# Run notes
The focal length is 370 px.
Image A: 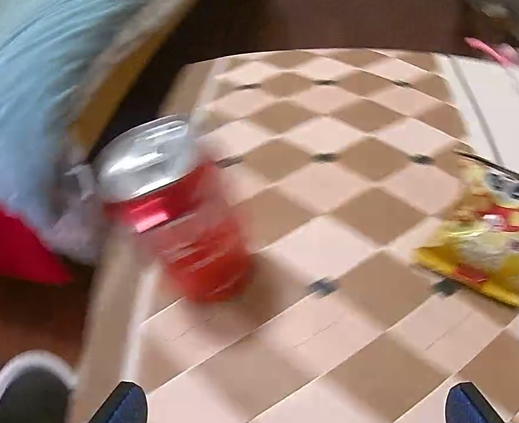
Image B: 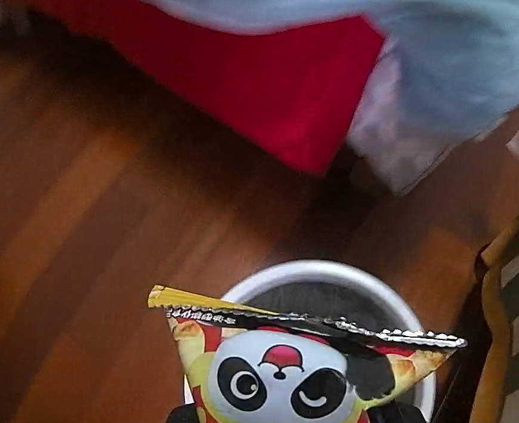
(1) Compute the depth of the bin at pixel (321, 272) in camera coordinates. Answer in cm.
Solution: 36.5 cm
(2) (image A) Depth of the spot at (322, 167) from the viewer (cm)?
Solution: 29.9 cm
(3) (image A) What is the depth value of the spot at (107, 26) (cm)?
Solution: 51.0 cm
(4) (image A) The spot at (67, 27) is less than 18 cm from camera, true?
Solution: no
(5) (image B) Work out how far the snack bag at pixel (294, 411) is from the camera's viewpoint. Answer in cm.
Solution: 7.9 cm
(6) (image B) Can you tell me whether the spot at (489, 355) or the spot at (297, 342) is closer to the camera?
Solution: the spot at (297, 342)
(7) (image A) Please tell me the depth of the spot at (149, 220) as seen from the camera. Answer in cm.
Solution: 16.6 cm
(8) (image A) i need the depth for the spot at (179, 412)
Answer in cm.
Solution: 19.9 cm
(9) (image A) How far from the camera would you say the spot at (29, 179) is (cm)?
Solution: 40.7 cm
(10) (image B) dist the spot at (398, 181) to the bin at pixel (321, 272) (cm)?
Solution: 23.9 cm
